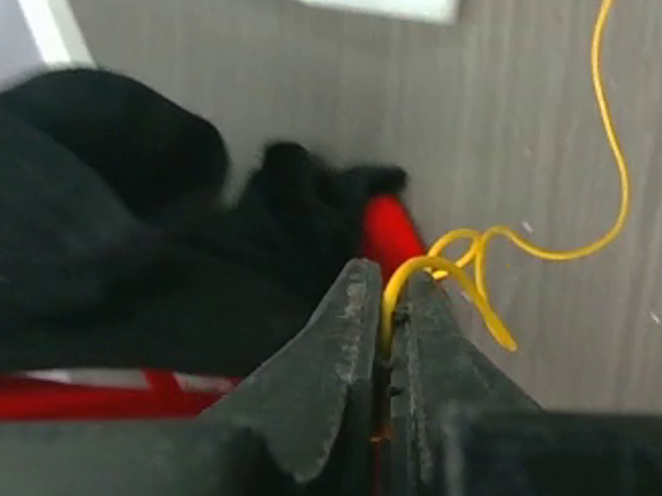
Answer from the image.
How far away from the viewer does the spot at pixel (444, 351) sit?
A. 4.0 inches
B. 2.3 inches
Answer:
A
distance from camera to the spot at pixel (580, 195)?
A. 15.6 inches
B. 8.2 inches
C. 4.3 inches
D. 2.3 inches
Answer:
A
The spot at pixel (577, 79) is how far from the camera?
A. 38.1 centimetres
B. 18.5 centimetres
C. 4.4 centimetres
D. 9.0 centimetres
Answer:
A
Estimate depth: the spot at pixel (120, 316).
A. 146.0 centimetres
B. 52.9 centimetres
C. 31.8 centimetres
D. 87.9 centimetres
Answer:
C
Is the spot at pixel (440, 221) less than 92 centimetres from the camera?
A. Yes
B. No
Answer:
A
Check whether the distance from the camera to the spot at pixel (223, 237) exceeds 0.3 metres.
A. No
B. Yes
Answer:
B
